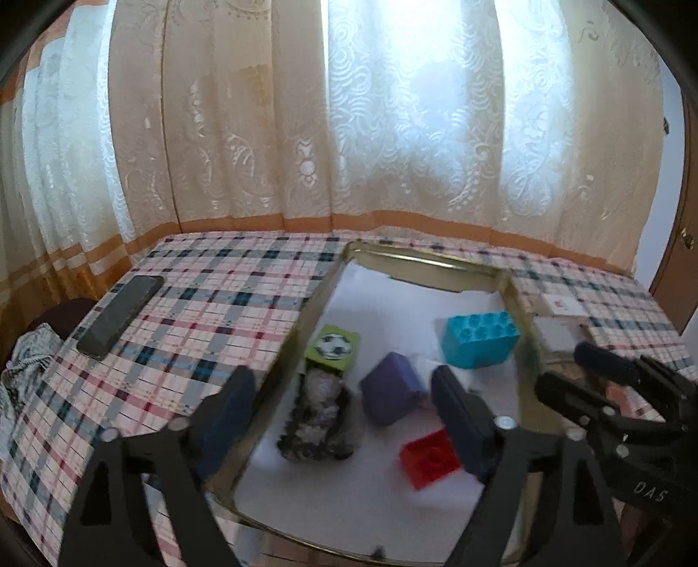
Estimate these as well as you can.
For a two-finger grasp, how wide is the green football cube?
1. 17 mm
2. 74 mm
3. 152 mm
4. 36 mm
Answer: 4. 36 mm
Which one is closer up, the red block near (427,459) or the purple block near (391,388)?
1. the red block
2. the purple block
Answer: 1. the red block
How far from the camera would you say the green football cube is?
1. 394 mm
2. 196 mm
Answer: 2. 196 mm
